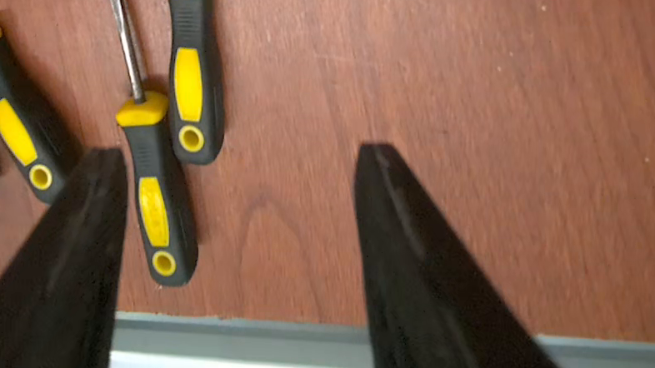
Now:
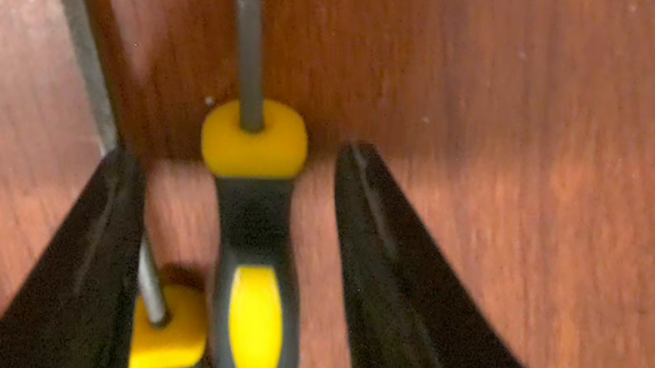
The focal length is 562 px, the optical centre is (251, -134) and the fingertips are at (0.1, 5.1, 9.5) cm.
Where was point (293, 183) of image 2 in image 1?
out of view
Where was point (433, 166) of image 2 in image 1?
[295, 13]
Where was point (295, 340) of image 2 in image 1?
[214, 103]
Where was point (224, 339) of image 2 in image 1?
[170, 102]
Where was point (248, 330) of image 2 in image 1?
[185, 90]
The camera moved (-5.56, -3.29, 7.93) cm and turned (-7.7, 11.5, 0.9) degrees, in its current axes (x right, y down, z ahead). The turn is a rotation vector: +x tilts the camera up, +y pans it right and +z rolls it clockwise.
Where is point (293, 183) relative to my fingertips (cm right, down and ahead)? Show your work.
Same point in image 1: out of view, so can't triangulate
Depth ≈ 9.5 cm
Right of the camera ≈ 0.7 cm
Down from the camera ≈ 5.0 cm
Offset = (right, down, depth) − fingertips = (0.7, 5.0, 9.5) − (0.1, 5.1, 9.5) = (0.6, -0.1, 0.0) cm
Between the fingers? yes
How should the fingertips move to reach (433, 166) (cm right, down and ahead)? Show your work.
Same point in image 1: (295, 13)
Lens distortion: small
Without the rotation = (295, 13) rotated by (7.7, -11.5, -0.9) degrees = (184, -65)
Parallax in x = 184 − 433 = -249 px
Pixels from centre = 184 − 251 = -67 px
Depth = (focal length × move right − pixels from centre × move ahead) / parallax = (562 × (-5.56) − (-67) × 7.93) / (-249) = (-3124.72 − (-531.31)) / (-249) = -2593.41 / (-249) = 10.4 cm
Right of the camera ≈ 3.4 cm
Down from the camera ≈ 5.2 cm
Offset = (right, down, depth) − fingertips = (3.4, 5.2, 10.4) − (0.1, 5.1, 9.5) = (3.3, 0.1, 0.9) cm
Between the fingers? maybe
